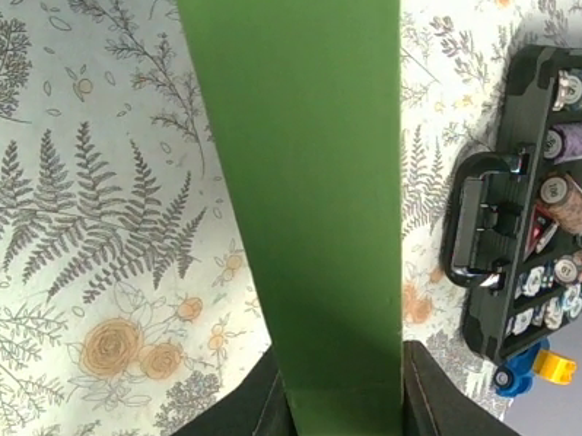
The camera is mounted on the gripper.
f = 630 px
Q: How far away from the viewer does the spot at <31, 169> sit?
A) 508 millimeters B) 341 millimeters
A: B
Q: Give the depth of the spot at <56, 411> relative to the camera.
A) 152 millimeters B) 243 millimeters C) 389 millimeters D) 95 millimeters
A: C
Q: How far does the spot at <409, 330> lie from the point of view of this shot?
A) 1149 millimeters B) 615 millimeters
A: B
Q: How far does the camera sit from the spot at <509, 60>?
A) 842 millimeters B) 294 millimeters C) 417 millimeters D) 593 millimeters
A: D
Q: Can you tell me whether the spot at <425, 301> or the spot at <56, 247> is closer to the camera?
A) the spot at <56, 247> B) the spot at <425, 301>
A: A
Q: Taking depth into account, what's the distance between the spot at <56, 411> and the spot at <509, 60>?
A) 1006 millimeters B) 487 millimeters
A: B
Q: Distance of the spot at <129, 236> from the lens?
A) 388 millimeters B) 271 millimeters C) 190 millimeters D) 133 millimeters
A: A
